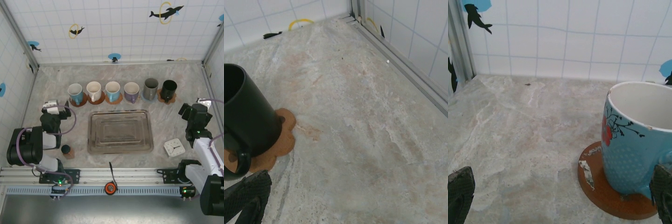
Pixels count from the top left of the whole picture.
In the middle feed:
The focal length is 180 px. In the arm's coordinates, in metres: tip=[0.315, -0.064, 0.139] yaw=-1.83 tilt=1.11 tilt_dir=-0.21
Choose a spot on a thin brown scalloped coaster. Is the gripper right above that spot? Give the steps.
Thin brown scalloped coaster: pixel (282, 137)
Going straight down, the gripper lands at: (369, 216)
Offset right in the picture ≈ -0.119 m
Offset up in the picture ≈ 0.099 m
Picture right, in the arm's axes = (cos(yaw), sin(yaw)) = (cos(-1.83), sin(-1.83)) = (-0.256, -0.967)
Picture up, in the arm's axes = (-sin(yaw), cos(yaw)) = (0.967, -0.256)
Move = offset right * picture right + offset up * picture up = -0.119 * (-0.256, -0.967) + 0.099 * (0.967, -0.256) = (0.126, 0.090) m
Target = tip + move = (0.315, -0.064) + (0.126, 0.090) = (0.441, 0.026) m
Distance to move = sqrt(0.126^2 + 0.090^2) = 0.155 m
Lined up (within 0.02 m)? 0.155 >= 0.02, so no
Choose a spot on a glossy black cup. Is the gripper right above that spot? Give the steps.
Glossy black cup: pixel (237, 107)
Going straight down, the gripper lands at: (369, 216)
Offset right in the picture ≈ -0.128 m
Offset up in the picture ≈ 0.086 m
Picture right, in the arm's axes = (cos(yaw), sin(yaw)) = (cos(-1.83), sin(-1.83)) = (-0.256, -0.967)
Picture up, in the arm's axes = (-sin(yaw), cos(yaw)) = (0.967, -0.256)
Move = offset right * picture right + offset up * picture up = -0.128 * (-0.256, -0.967) + 0.086 * (0.967, -0.256) = (0.116, 0.102) m
Target = tip + move = (0.315, -0.064) + (0.116, 0.102) = (0.431, 0.038) m
Distance to move = sqrt(0.116^2 + 0.102^2) = 0.154 m
Lined up (within 0.02 m)? 0.154 >= 0.02, so no
